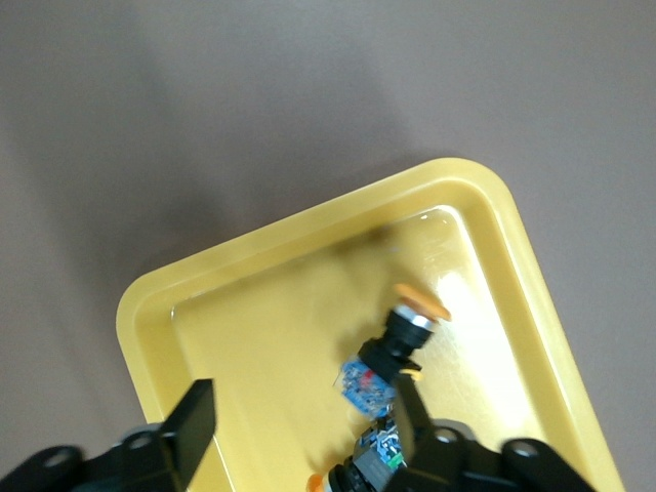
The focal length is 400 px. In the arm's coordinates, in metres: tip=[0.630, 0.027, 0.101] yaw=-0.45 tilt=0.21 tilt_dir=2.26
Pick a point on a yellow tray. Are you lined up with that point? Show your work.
Yellow tray: pixel (262, 313)
Spot straight below the gripper: (341, 332)
Offset right in the image ≈ -0.054 m
Offset up in the image ≈ 0.011 m
Image right, in the arm's axes = (cos(yaw), sin(yaw)) = (cos(-0.45), sin(-0.45)) = (0.900, -0.435)
Image up, in the arm's axes = (-sin(yaw), cos(yaw)) = (0.435, 0.900)
Move = offset right * image right + offset up * image up = -0.054 * (0.900, -0.435) + 0.011 * (0.435, 0.900) = (-0.044, 0.033) m
Goal = tip + move = (0.630, 0.027) + (-0.044, 0.033) = (0.586, 0.060) m
Distance to move = sqrt((-0.044)^2 + 0.033^2) = 0.055 m
Lined up (within 0.02 m)? 0.055 >= 0.02, so no
